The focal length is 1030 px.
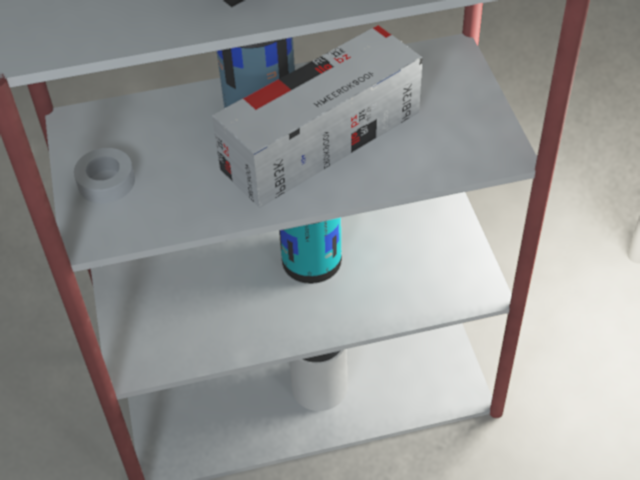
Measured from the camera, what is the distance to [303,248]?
3.700ft

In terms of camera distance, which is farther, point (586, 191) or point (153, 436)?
point (586, 191)

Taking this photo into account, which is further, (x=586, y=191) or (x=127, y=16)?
(x=586, y=191)

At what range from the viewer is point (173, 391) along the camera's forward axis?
1346 millimetres

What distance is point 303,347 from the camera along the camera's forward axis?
3.675 ft

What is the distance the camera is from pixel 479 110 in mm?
1033

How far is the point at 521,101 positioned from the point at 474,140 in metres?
0.723

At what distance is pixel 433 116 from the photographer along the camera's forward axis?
3.377 feet

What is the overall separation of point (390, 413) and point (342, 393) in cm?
6.6

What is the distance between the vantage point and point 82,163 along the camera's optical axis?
0.975 meters

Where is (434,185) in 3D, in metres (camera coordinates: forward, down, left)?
(0.969, -0.051, -0.108)

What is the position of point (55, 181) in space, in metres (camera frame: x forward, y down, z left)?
(0.987, -0.056, 0.254)

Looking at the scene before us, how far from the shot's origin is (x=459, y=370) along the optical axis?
135.4 cm

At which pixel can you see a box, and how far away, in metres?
[317,114], 0.930 metres

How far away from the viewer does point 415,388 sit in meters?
1.338

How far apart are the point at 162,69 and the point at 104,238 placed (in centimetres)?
88.5

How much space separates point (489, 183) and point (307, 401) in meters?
0.459

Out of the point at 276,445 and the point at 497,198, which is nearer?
the point at 276,445
